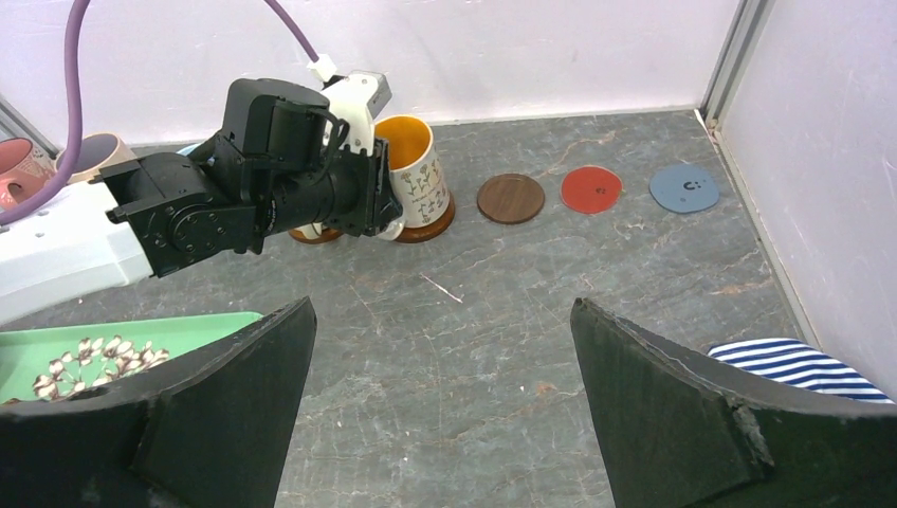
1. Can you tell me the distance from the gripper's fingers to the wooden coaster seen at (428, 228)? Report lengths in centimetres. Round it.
about 45 cm
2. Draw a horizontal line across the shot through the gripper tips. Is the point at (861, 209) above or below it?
above
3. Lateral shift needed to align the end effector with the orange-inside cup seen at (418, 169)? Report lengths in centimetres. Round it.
left 3 cm
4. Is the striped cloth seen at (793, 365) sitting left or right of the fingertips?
right
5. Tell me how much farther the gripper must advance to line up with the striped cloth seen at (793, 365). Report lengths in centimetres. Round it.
about 11 cm
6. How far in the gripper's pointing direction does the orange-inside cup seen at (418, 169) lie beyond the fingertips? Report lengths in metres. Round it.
about 0.31 m
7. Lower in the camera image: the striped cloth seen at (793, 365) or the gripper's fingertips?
the striped cloth seen at (793, 365)
